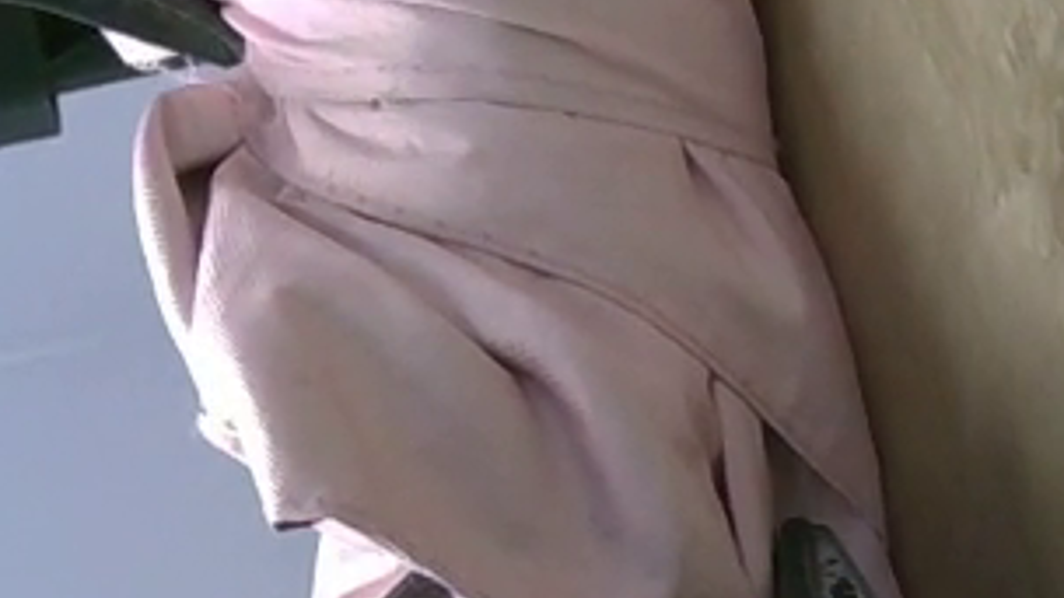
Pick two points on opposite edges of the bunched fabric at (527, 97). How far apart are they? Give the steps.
Real size ≈ 6.5 cm
Edges: (135, 159), (764, 60)
Apparent size = √((764 − 135)² + (159 − 60)²) = 637 px
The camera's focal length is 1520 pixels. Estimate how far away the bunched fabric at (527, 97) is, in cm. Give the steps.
Distance = focal length × real size / apparent size = 1520 × 6.5 / 637 = 15.5 cm
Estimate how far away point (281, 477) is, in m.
0.132
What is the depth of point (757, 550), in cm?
14.1
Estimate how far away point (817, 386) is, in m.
0.151
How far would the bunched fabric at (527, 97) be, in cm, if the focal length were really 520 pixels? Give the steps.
Distance = focal length × real size / apparent size = 520 × 6.5 / 637 = 5.3 cm
